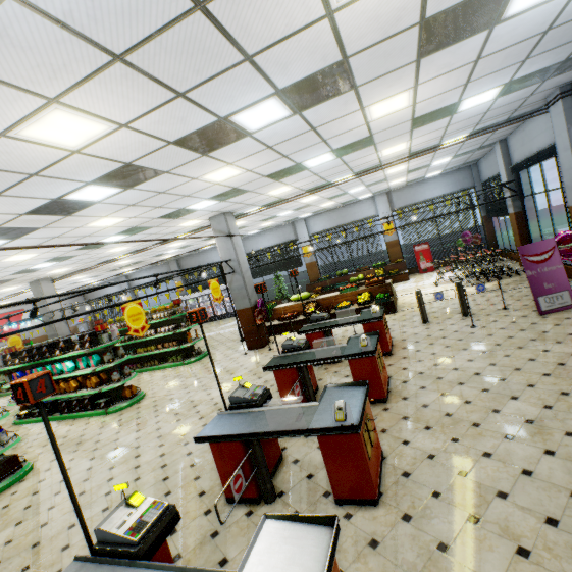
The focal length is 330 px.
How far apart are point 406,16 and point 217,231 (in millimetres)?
8997

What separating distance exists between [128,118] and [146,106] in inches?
12.6

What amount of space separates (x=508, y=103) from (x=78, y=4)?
892 centimetres

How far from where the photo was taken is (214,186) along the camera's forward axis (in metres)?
7.79

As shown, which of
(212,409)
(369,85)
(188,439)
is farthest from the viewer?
(212,409)

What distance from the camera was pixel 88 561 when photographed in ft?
8.72

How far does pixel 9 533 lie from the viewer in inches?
198

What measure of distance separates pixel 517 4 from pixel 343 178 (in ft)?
22.4

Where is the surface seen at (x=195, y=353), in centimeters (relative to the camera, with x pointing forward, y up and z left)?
(1279, -264, 354)

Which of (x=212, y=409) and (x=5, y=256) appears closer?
(x=212, y=409)

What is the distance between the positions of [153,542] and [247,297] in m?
9.14

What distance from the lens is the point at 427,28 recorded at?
12.3 ft

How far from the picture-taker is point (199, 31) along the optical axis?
2852 millimetres

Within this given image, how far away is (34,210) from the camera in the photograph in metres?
6.12

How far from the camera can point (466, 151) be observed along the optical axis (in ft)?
41.5

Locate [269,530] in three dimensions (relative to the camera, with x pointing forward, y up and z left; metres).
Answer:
(2.45, -1.84, 0.12)

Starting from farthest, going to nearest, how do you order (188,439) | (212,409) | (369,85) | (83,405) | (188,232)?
1. (188,232)
2. (83,405)
3. (212,409)
4. (188,439)
5. (369,85)

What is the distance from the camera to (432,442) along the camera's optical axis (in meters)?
4.37

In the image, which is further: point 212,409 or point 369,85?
point 212,409

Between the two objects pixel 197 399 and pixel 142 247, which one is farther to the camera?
pixel 142 247

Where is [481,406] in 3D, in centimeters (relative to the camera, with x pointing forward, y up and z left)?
(483, -180, -292)

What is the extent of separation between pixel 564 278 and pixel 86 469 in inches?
437

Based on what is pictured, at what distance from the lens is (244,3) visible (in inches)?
106
